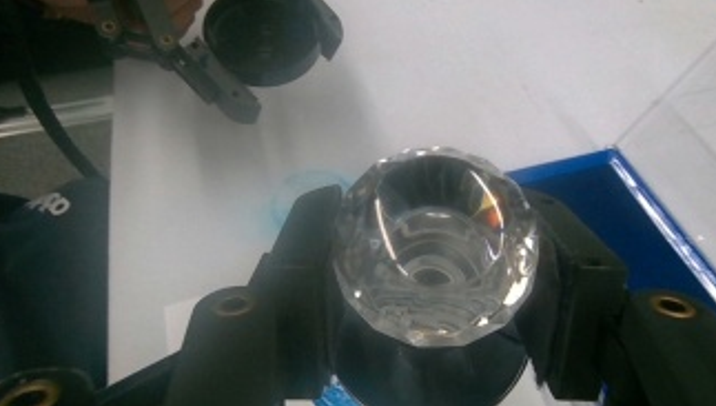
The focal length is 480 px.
Report the depth value at the spot at column 100, row 242.
28.0 cm

I need to know which of the spot at column 342, row 72 and the spot at column 526, row 267 is farther from the camera.
The spot at column 342, row 72

Report the depth value at the spot at column 280, row 293.
7.8 cm

